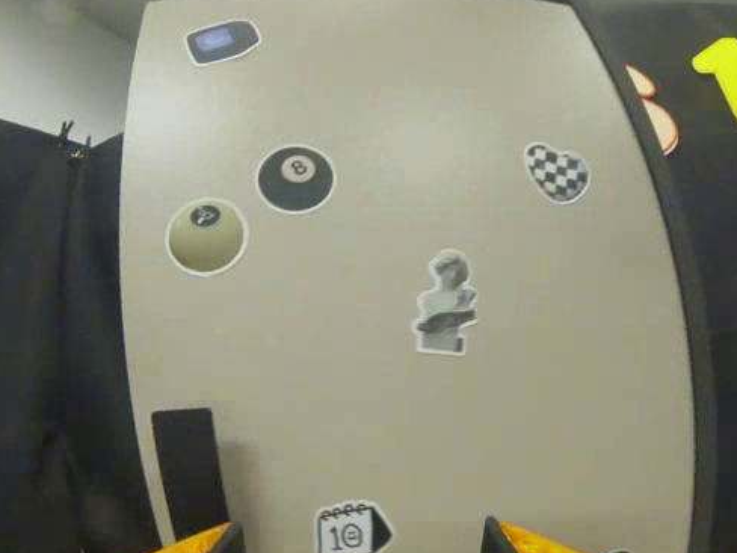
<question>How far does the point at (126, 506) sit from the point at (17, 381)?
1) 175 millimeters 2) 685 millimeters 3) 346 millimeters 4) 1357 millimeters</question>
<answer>3</answer>
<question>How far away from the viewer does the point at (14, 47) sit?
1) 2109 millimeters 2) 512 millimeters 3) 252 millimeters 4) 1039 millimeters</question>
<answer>4</answer>
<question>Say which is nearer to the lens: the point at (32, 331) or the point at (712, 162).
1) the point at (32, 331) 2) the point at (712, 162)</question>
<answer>2</answer>
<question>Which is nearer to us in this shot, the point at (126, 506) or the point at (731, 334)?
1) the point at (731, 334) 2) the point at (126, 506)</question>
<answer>1</answer>
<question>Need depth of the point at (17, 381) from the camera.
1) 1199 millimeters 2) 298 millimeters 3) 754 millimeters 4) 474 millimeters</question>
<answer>3</answer>
